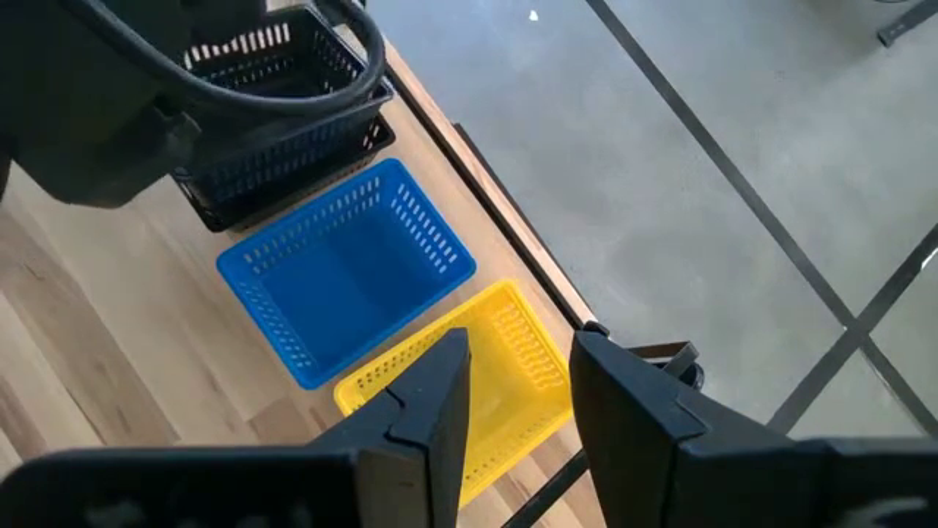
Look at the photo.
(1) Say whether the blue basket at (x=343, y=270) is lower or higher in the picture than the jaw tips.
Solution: The blue basket at (x=343, y=270) is higher in the picture.
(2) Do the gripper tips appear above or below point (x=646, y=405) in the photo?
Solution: The gripper tips appear above point (x=646, y=405) in the photo.
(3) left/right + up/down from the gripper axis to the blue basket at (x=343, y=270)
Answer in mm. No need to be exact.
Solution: The in-plane displacement from the gripper axis to the blue basket at (x=343, y=270) amounts to 133 mm to the left and 101 mm down.
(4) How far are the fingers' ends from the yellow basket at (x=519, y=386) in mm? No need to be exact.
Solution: The gap between the jaw tips and the yellow basket at (x=519, y=386) is about 338 mm.
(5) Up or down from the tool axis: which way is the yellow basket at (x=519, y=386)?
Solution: To aim directly at the yellow basket at (x=519, y=386), the end effector must shift, in its own frame, down.
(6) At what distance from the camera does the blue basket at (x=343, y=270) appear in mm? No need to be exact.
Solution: Seen from the camera, the blue basket at (x=343, y=270) lies at a depth of 435 mm.
